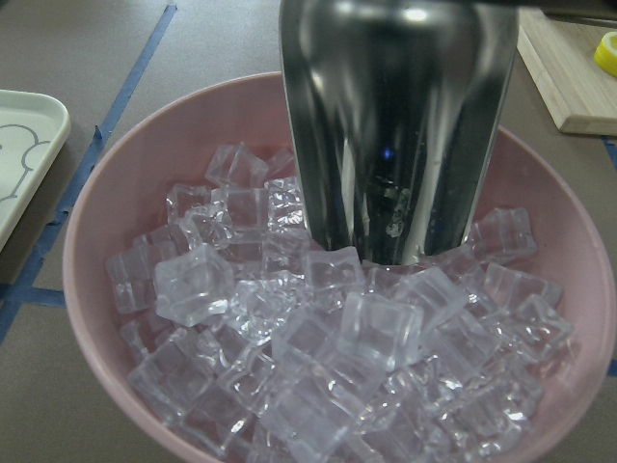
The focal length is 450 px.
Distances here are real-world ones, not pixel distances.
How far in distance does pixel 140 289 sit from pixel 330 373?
0.273 ft

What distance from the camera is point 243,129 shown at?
0.757 ft

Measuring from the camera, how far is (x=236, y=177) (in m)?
0.226

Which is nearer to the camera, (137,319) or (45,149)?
(137,319)

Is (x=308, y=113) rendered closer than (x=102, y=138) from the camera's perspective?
Yes

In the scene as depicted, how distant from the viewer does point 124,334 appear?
165 mm

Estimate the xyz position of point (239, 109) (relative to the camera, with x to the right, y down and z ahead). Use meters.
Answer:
(-0.035, -0.062, 0.224)

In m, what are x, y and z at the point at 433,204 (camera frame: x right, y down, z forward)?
(0.053, -0.013, 0.190)

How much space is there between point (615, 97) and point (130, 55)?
41.8 cm

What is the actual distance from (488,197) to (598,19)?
371 mm

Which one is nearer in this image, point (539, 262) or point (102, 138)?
point (539, 262)

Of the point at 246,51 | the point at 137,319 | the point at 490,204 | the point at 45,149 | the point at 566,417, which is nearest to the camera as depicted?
the point at 566,417

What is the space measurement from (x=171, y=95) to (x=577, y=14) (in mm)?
425

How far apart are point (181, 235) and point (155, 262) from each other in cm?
2.0

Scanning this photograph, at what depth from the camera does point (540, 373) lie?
0.572 ft

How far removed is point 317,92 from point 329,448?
12.3cm

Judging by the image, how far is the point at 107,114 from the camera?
13.29 inches

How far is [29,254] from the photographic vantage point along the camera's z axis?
0.852 feet

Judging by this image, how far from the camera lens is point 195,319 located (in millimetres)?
170

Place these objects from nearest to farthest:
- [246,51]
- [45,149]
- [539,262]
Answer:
1. [539,262]
2. [45,149]
3. [246,51]

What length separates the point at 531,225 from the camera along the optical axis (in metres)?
0.211

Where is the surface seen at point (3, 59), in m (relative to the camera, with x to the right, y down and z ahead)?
(-0.251, -0.144, 0.366)

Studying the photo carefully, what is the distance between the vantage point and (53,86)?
352 millimetres
